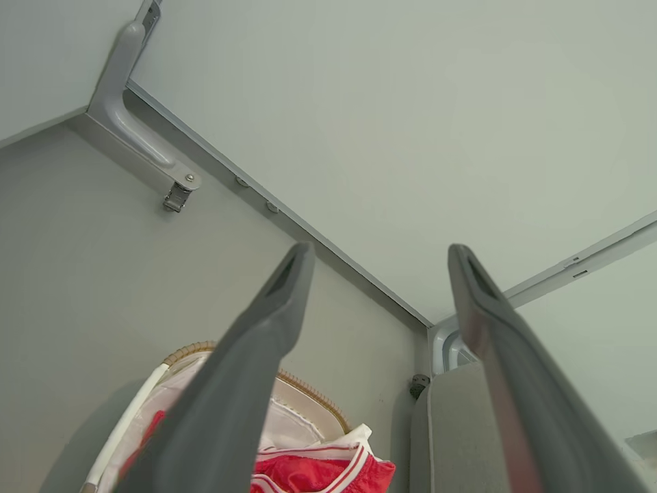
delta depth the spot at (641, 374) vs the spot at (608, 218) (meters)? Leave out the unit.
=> 0.249
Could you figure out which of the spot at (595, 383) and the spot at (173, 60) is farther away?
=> spot at (595, 383)
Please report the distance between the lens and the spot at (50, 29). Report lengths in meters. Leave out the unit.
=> 0.407
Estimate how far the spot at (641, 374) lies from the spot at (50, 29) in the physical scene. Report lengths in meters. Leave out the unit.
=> 1.599
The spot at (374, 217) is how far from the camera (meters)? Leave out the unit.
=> 0.777
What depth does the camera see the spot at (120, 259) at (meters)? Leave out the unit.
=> 0.583
